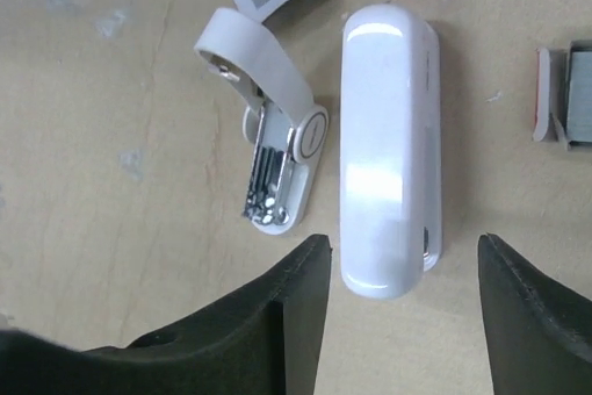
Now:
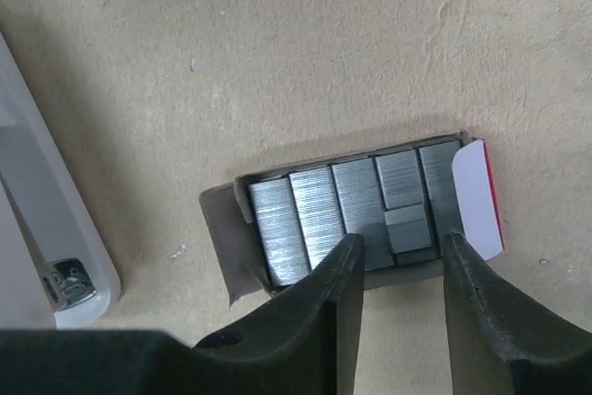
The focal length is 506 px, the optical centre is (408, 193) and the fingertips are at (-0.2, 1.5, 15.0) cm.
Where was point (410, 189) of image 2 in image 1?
out of view
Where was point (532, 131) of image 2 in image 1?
out of view
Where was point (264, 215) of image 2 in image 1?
[576, 81]
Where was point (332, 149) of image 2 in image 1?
out of view
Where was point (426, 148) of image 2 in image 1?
out of view
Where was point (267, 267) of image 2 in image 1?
[565, 124]
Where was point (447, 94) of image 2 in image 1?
out of view
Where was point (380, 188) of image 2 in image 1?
out of view
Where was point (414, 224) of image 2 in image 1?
out of view
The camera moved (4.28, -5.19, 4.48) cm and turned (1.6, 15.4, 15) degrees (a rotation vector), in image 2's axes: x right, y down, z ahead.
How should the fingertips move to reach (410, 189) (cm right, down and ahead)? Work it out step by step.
Same point in image 1: out of view, so can't triangulate
Estimated depth ≈ 15.2 cm
Right of the camera = (x − centre x) × depth / focal length = (410 − 408) × 15.2 / 506 = 0.1 cm
Down from the camera = (y − centre y) × depth / focal length = (189 − 193) × 15.2 / 506 = -0.1 cm
From the fingertips = (right, down, depth) − fingertips = (0.1, -0.1, 15.2) − (-0.2, 1.5, 15.0) = (0.3, -1.6, 0.2) cm
Between the fingers? maybe
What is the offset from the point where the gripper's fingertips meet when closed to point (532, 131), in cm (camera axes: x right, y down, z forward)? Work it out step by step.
Same point in image 1: out of view, so can't triangulate
Estimated depth ≈ 15.7 cm
Right of the camera = (x − centre x) × depth / focal length = (532 − 408) × 15.7 / 506 = 3.8 cm
Down from the camera = (y − centre y) × depth / focal length = (131 − 193) × 15.7 / 506 = -1.9 cm
From the fingertips = (right, down, depth) − fingertips = (3.8, -1.9, 15.7) − (-0.2, 1.5, 15.0) = (4.0, -3.4, 0.7) cm
Between the fingers? no
